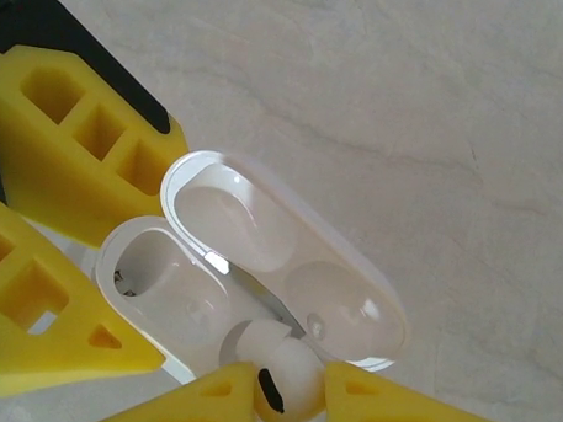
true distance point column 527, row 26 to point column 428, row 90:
119 mm
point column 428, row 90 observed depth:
409 mm
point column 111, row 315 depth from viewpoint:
93 mm
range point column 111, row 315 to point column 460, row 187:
331 mm
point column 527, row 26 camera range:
431 mm
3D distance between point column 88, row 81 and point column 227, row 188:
38 mm
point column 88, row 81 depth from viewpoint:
101 mm
